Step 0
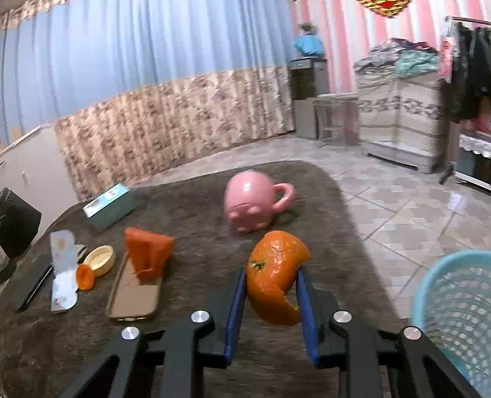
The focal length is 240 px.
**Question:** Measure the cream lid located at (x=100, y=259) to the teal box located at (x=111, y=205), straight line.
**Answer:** Around 0.140 m.

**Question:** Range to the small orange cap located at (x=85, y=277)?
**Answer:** That's 0.289 m.

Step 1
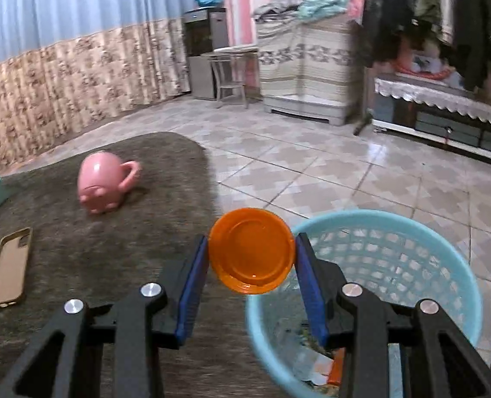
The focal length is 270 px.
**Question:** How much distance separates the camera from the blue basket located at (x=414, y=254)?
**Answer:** That's 0.297 m.

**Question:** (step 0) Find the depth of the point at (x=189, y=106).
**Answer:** 2.456 m, roughly.

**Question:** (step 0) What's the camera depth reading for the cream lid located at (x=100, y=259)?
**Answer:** Close to 0.339 m.

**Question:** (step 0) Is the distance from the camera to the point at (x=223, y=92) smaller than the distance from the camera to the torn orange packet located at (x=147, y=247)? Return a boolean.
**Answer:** false

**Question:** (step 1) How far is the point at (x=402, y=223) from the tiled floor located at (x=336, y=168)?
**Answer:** Approximately 1.150 m.

